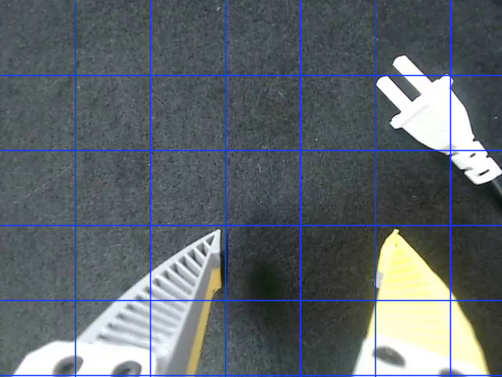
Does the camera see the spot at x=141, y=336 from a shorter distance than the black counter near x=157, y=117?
Yes.
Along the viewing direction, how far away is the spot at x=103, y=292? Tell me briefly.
Roughly 0.142 meters from the viewpoint.
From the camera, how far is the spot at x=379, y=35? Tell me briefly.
Maybe 0.147 meters.
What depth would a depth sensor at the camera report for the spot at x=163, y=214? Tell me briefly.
Approximately 0.145 meters.
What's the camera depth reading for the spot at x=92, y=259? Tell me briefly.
About 0.145 meters.
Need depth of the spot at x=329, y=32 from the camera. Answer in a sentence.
The depth is 0.149 meters.
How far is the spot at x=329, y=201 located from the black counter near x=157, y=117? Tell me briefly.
Straight line: 0.079 meters.
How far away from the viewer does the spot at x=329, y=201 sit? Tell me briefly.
Roughly 0.139 meters from the viewpoint.
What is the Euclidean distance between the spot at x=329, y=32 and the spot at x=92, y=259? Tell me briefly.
Around 0.135 meters, point to point.
